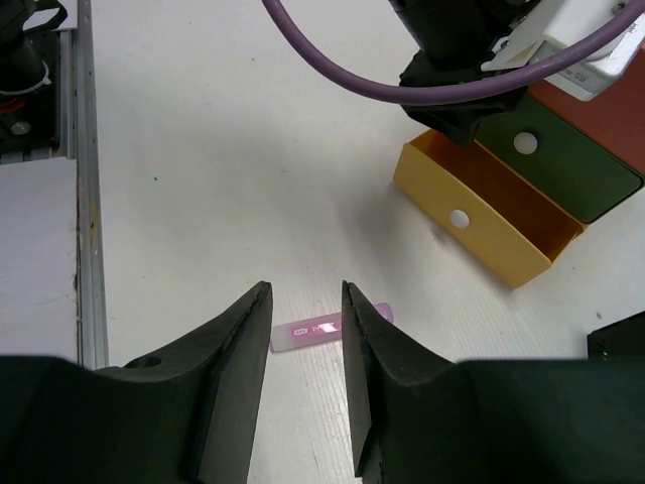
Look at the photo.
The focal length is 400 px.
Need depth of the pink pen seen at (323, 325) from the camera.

0.380 metres.

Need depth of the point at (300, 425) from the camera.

0.338 metres.

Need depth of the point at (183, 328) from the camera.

0.368 metres.

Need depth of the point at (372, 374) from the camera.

0.073 metres.

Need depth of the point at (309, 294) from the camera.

0.395 metres.

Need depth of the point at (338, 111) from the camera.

0.519 metres.

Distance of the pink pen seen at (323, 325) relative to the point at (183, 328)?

0.131 metres.

